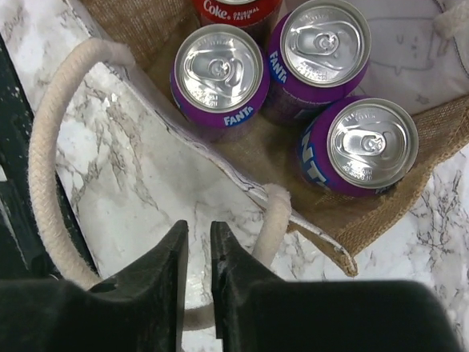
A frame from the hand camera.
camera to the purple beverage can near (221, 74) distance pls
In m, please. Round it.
0.19 m
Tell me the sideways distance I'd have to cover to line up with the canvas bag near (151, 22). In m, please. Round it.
0.04 m left
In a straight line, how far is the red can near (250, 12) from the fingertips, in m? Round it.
0.14 m
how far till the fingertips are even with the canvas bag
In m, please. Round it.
0.16 m
